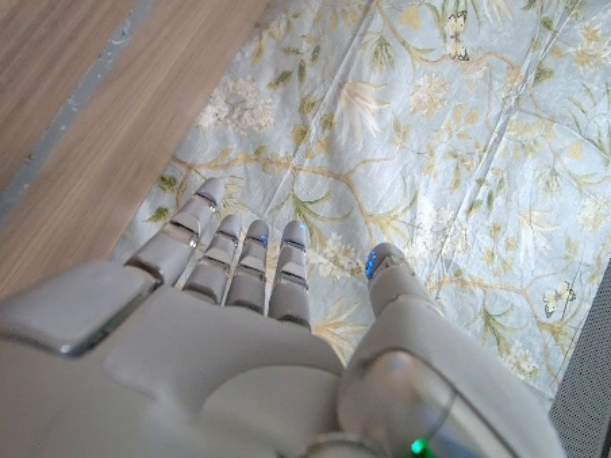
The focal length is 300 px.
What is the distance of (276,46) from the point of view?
20.74 inches

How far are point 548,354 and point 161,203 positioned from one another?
31.48 inches

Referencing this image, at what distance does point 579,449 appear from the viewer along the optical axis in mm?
1067

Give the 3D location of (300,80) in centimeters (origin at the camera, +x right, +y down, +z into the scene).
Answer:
(-1.1, -23.9, 53.3)

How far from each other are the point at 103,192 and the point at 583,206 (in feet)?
2.89

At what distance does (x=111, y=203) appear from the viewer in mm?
335

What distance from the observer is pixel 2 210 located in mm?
180

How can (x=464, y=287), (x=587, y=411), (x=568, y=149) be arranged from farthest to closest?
(x=587, y=411) → (x=568, y=149) → (x=464, y=287)

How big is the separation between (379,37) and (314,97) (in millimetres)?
155

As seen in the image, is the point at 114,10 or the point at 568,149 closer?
the point at 114,10

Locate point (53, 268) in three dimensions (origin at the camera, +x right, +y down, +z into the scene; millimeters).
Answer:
(-259, 37, 281)

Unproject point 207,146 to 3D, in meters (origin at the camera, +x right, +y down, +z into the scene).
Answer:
(-0.165, -0.126, 0.487)

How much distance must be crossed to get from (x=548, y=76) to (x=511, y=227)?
29.8cm

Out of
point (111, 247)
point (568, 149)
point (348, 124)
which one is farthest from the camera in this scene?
point (568, 149)

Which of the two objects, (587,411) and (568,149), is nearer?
(568,149)

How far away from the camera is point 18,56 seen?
0.14 m

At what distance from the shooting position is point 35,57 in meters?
0.15

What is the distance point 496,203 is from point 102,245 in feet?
2.30

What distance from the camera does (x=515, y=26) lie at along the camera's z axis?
2.155ft

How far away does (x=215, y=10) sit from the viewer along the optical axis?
1.136ft

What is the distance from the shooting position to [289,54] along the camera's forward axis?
0.53m

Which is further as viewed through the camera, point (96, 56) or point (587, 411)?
point (587, 411)

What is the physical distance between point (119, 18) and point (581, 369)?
4.870 ft
